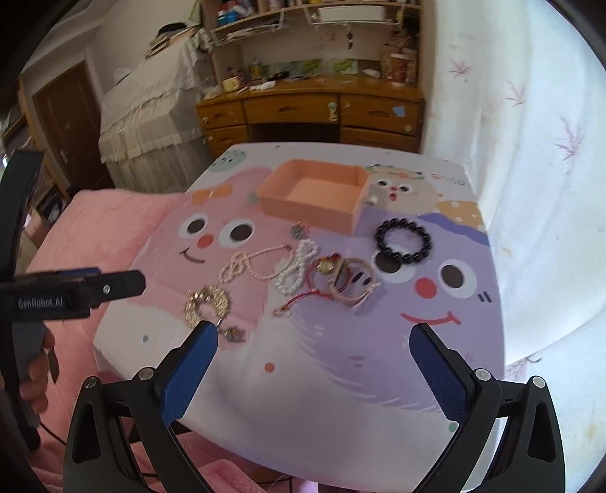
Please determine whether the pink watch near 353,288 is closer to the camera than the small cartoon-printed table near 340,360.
Nope.
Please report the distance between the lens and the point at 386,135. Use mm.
Roughly 872 millimetres.
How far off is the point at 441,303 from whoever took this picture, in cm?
Roughly 28.4 centimetres.
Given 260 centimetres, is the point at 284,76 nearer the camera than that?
Yep.
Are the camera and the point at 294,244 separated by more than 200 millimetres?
Yep.
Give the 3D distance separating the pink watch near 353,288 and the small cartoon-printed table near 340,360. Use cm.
Roughly 10.2 centimetres.
